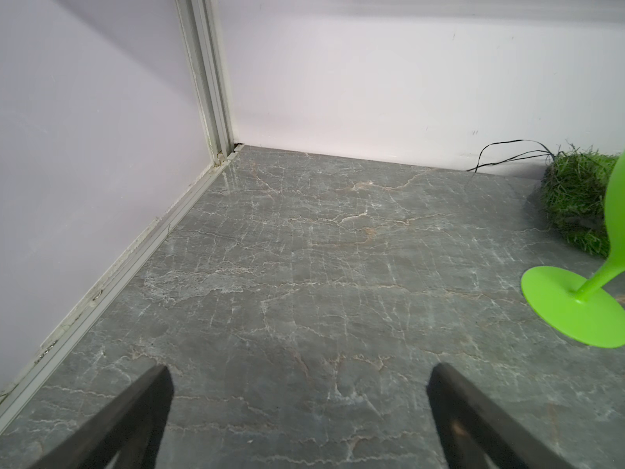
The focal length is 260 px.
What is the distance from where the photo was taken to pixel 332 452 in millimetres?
163

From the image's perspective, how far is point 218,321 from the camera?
218 mm

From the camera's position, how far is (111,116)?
0.266 m

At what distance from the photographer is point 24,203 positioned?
20.2cm

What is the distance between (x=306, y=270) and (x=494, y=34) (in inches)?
13.67

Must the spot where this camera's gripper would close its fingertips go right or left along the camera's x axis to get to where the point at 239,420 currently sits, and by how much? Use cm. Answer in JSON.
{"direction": "left", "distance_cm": 4.2}

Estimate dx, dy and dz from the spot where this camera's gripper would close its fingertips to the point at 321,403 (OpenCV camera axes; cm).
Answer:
(1.2, 5.8, 8.5)

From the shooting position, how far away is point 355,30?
1.152 feet

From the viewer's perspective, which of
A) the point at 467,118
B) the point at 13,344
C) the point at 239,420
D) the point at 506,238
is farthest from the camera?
the point at 467,118

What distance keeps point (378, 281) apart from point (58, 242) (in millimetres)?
306

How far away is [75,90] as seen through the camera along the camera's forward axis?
0.745ft

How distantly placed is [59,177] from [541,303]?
0.443 metres

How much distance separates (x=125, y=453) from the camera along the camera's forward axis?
75 mm

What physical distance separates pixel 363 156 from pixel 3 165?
421mm

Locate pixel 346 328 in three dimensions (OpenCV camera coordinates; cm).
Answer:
(2.7, 7.2, 21.9)

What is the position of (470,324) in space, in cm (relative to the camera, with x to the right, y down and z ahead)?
(12.8, 6.9, 22.6)

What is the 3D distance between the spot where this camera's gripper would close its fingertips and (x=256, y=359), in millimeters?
116

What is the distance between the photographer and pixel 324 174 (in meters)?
0.382

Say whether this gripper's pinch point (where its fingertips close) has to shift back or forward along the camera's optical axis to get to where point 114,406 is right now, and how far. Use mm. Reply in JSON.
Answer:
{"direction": "back", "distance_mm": 27}

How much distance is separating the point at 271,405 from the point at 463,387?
0.136m

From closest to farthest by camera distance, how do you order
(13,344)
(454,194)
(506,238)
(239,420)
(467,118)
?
(239,420), (13,344), (506,238), (454,194), (467,118)

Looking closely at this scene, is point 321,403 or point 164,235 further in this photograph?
point 164,235

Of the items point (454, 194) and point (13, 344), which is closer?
point (13, 344)

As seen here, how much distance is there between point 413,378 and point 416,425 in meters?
0.028

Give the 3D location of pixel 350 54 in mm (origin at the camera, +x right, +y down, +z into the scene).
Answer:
(51, -234, 367)

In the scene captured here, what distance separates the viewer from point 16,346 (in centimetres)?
21.2
